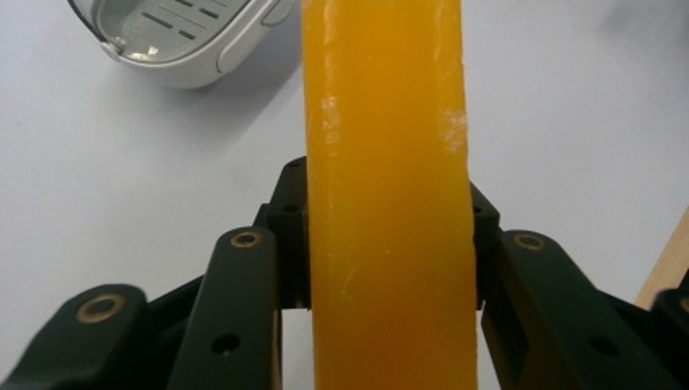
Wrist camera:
> What's the distance from my viewpoint to pixel <364, 254>, in cm?
roughly 7.3 centimetres
> What's the depth to the dish seen at <182, 38>, in cm?
roughly 17.6 centimetres
> For the log: distance between pixel <202, 213> and the soap seen at <387, 187>, in cm?
roughly 15.6 centimetres
> How far is pixel <364, 254> to the dish seen at <182, 38>, in cm?
roughly 16.2 centimetres
> From where this photo was taken, how far away is pixel <202, 213>, in cm?
roughly 20.1 centimetres
